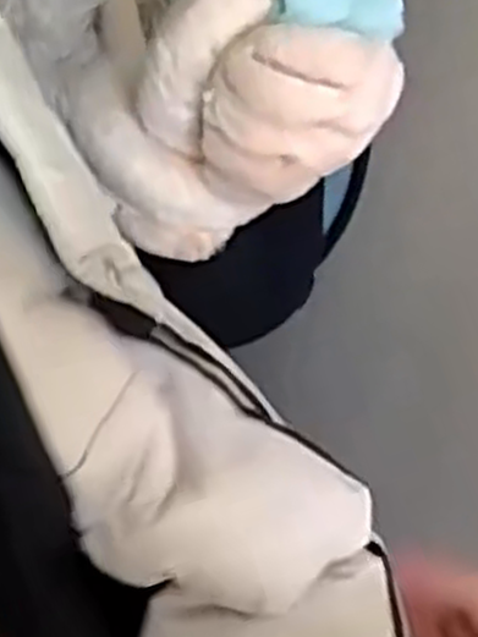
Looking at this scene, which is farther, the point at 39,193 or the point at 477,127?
the point at 477,127

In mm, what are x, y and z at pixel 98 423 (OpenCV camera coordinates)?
(-36, 26, 243)

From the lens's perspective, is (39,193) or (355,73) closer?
(39,193)

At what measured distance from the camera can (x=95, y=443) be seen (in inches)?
9.57

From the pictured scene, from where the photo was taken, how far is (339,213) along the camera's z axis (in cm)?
53.9

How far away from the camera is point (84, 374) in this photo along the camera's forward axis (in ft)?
0.80

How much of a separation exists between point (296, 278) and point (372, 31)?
0.18m

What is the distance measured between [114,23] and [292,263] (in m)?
0.16

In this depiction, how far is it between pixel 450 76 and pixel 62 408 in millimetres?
330

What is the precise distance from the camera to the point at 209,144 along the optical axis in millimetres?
386

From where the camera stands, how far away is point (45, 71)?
1.345ft

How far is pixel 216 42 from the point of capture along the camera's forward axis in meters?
0.37

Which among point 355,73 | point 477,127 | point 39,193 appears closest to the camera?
point 39,193

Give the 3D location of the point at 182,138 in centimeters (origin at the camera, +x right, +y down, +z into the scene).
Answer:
(-2.4, -7.6, 40.4)

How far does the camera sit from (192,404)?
0.28m

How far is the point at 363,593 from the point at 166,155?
198 mm

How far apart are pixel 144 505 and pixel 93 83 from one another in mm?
234

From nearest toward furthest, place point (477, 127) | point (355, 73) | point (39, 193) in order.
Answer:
point (39, 193), point (355, 73), point (477, 127)

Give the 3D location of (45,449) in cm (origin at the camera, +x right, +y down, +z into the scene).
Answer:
(-4.8, 3.2, 23.6)

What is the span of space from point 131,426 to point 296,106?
16.5 cm

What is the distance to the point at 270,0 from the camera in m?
0.36

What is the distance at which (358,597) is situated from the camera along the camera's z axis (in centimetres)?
30.4
